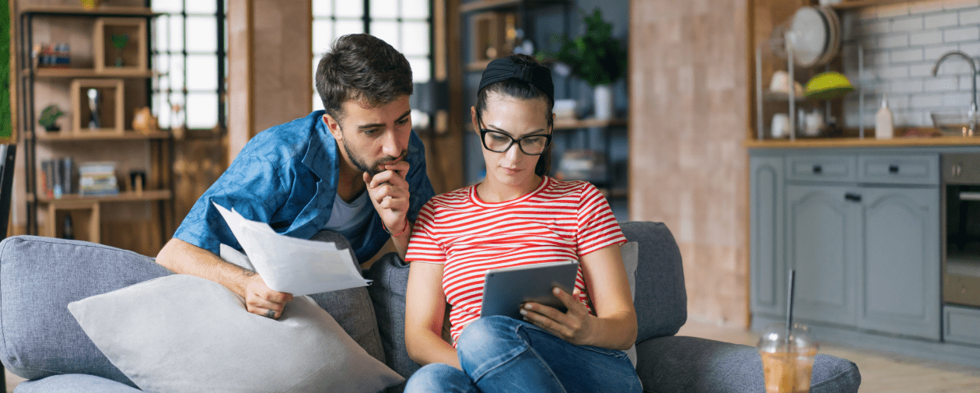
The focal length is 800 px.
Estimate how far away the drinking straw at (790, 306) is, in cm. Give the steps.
Edge pixels: (791, 269), (789, 336)
Real span ≈ 10.6 cm
Apparent span = sqrt((791 - 789)^2 + (336 - 269)^2) = 67 px
Depth = focal length * real span / apparent span = 800 * 10.6 / 67 = 126.6 cm
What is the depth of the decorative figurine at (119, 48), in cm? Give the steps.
Edge pixels: (120, 34), (120, 67)
Real span ≈ 25.2 cm
Apparent span = 67 - 34 = 33 px
Depth = focal length * real span / apparent span = 800 * 25.2 / 33 = 610.9 cm
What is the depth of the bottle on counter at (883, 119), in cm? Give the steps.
Edge pixels: (884, 95), (884, 139)
Real span ≈ 21.4 cm
Apparent span = 139 - 95 = 44 px
Depth = focal length * real span / apparent span = 800 * 21.4 / 44 = 389.1 cm
